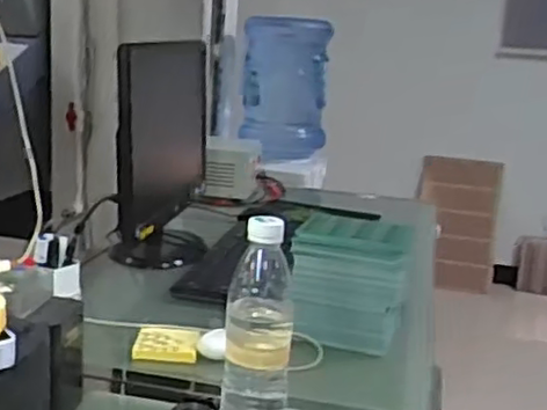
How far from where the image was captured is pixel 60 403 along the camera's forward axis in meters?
0.74

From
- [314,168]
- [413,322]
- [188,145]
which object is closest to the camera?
[413,322]

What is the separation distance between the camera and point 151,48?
150.7 centimetres

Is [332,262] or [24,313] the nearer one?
[24,313]

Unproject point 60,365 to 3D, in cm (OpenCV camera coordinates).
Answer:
(-20.2, 15.2, 73.5)

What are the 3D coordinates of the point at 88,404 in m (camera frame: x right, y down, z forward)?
(-0.188, 0.203, 0.790)

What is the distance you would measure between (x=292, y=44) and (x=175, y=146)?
61.3 cm

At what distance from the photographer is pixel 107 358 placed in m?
1.28

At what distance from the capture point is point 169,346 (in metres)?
0.92

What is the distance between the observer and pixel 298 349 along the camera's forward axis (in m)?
0.97

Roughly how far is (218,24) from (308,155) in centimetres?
38.5

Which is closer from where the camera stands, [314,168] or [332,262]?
[332,262]

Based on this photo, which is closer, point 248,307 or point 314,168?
point 248,307

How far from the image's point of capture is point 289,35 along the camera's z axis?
6.393 feet

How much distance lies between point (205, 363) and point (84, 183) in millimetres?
934

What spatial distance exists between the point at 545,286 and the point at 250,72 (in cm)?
127.6

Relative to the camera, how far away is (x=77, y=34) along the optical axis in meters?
1.72

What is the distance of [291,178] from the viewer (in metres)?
1.89

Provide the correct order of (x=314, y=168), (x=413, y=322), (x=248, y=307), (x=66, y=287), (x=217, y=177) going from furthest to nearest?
(x=314, y=168) → (x=217, y=177) → (x=413, y=322) → (x=66, y=287) → (x=248, y=307)

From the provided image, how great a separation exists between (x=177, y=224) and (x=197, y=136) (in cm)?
28.5

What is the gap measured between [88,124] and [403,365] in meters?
1.03

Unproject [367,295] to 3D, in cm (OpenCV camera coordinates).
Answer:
(11.6, 11.2, 97.4)

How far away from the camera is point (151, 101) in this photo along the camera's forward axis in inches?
58.55
